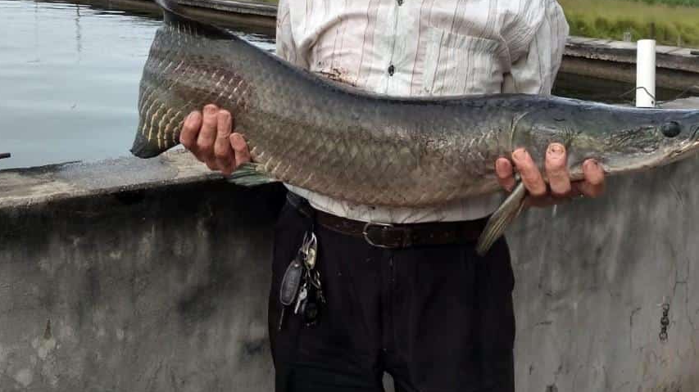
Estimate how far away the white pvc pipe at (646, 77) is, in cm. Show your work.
Edges: (646, 39), (645, 107)
Real span ≈ 32.0 cm
Apparent span = √((646 - 645)² + (107 - 39)²) = 68 px
Focal length ≈ 800 px
Depth = focal length · real span / apparent span = 800 · 32.0 / 68 = 376.5 cm
